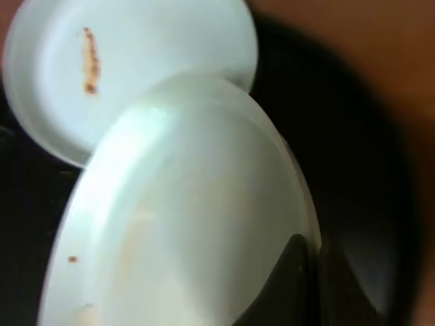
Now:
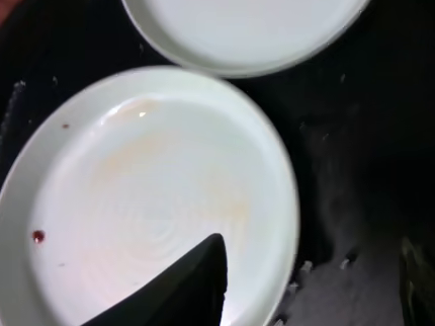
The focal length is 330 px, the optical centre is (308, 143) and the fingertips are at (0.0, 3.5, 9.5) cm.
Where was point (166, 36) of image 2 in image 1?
[78, 150]
